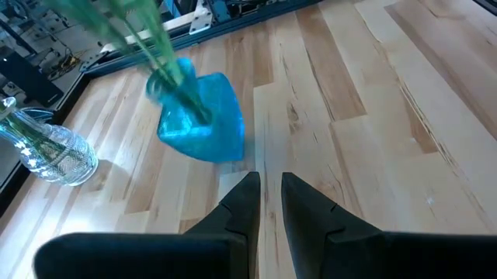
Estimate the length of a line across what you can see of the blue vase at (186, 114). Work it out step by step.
Physical span ≈ 7.6 cm
Endpoints: (159, 122), (237, 102)
Span in the image = √((237 − 159)² + (122 − 102)²) = 81 px
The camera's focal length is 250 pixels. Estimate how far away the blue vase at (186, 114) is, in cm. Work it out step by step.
Depth = focal length × physical span / span in the image = 250 × 7.6 / 81 = 23.5 cm
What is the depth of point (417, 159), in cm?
23.0
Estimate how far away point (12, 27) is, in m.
3.76
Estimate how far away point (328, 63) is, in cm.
35.7
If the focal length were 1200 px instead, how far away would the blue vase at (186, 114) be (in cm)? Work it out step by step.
Depth = focal length × physical span / span in the image = 1200 × 7.6 / 81 = 112.6 cm
